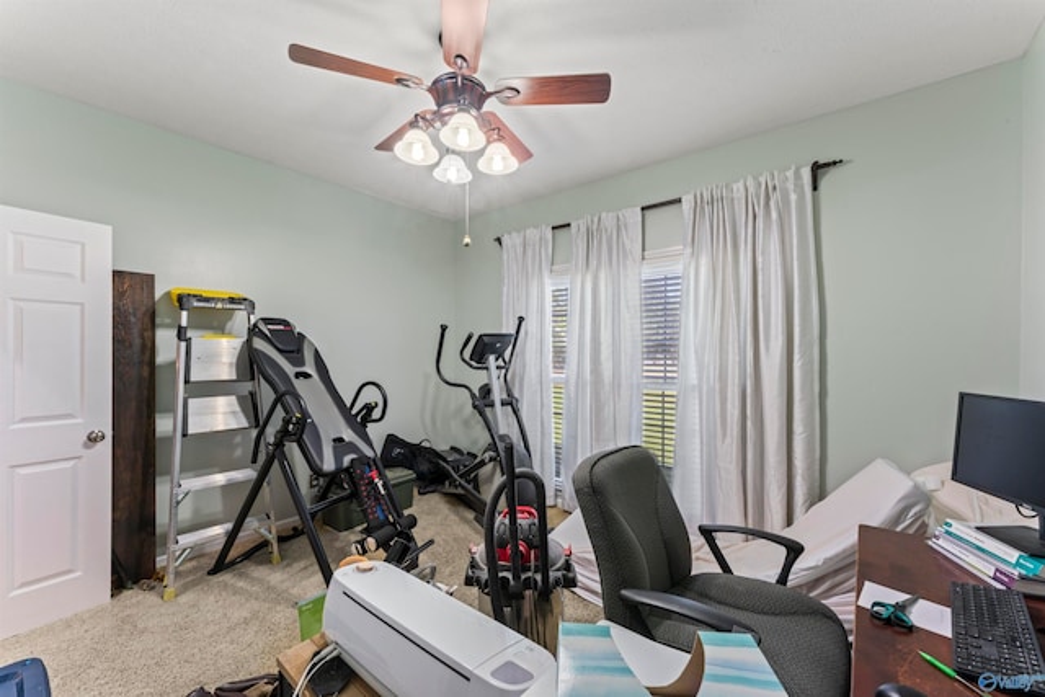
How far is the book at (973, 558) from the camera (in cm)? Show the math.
Edge pixels: (931, 537), (1014, 586)
Actual span: about 28.1 cm
Span in pixels = sqrt((1014 - 931)^2 + (586 - 537)^2) = 96 px
Focal length: about 430 px
Distance = focal length * actual span / span in pixels = 430 * 28.1 / 96 = 125.9 cm
